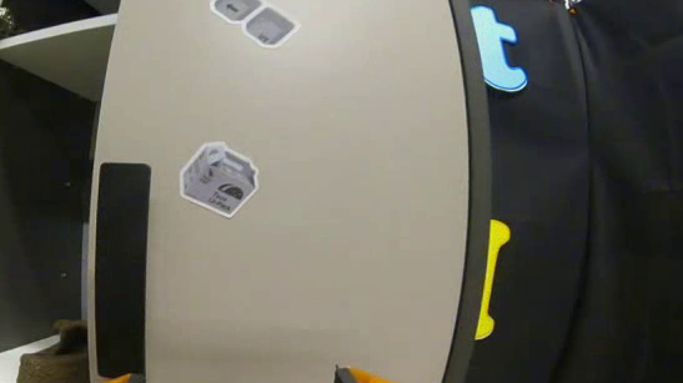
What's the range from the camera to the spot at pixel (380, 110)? 0.255 metres.
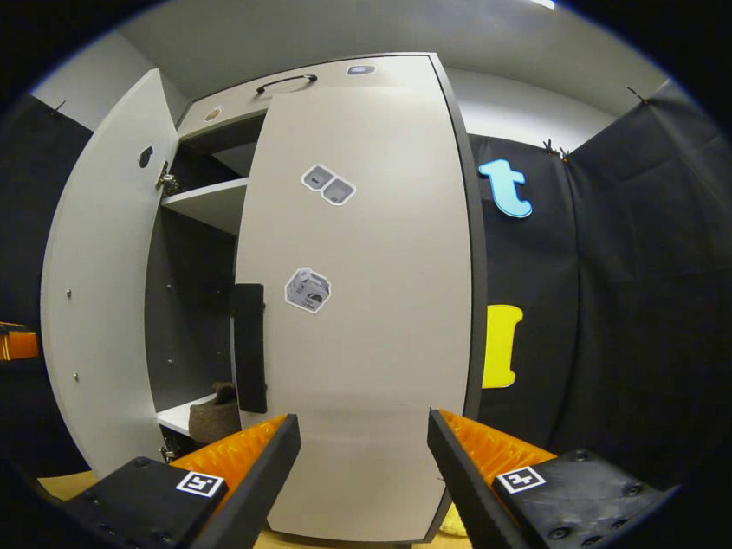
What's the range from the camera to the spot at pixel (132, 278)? 0.326 metres.
